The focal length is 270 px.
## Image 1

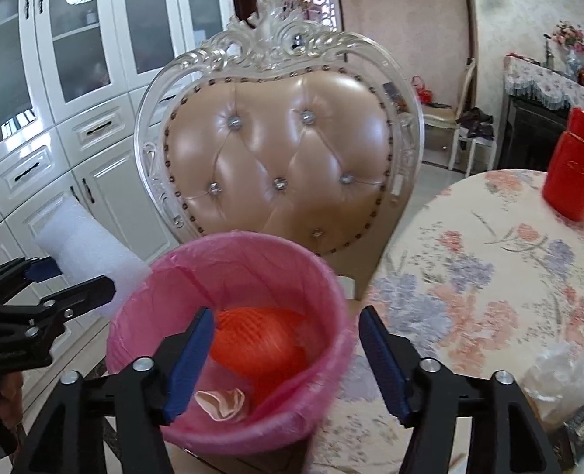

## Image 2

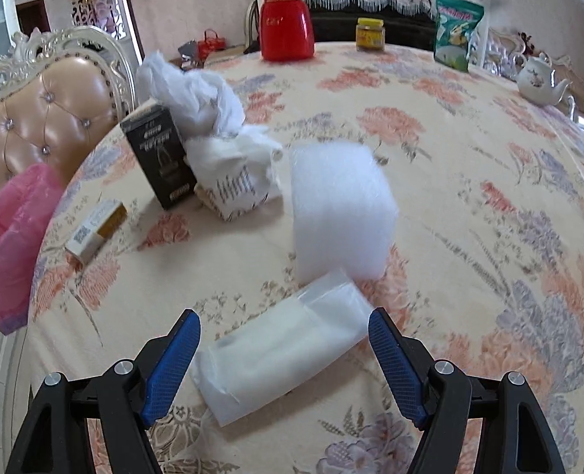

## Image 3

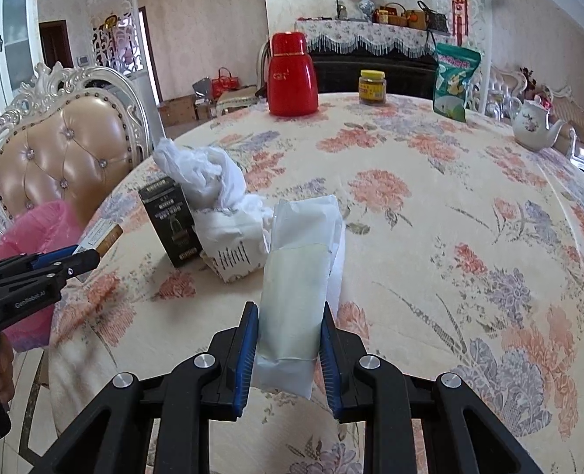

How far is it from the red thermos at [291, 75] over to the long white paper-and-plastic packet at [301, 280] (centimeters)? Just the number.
63.8
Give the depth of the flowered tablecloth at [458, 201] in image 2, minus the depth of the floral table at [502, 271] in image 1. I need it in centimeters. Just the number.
-6.6
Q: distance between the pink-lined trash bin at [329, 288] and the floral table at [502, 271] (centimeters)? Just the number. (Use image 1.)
24.7
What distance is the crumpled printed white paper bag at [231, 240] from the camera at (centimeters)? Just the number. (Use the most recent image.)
23.1
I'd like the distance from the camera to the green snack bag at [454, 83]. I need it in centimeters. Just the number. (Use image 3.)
59.6
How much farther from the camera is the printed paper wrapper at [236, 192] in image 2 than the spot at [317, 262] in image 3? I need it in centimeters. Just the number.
7.4
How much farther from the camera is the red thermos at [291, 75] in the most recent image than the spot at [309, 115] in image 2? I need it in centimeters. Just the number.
26.2
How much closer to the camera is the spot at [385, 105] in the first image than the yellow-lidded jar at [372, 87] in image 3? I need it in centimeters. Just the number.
29.1
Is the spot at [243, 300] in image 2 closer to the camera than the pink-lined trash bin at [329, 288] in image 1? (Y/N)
Y.
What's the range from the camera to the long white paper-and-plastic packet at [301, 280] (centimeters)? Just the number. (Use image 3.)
11.6
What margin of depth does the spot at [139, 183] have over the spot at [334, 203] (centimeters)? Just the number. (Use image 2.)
13.4
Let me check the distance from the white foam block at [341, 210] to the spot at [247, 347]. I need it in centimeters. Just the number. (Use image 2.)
7.8
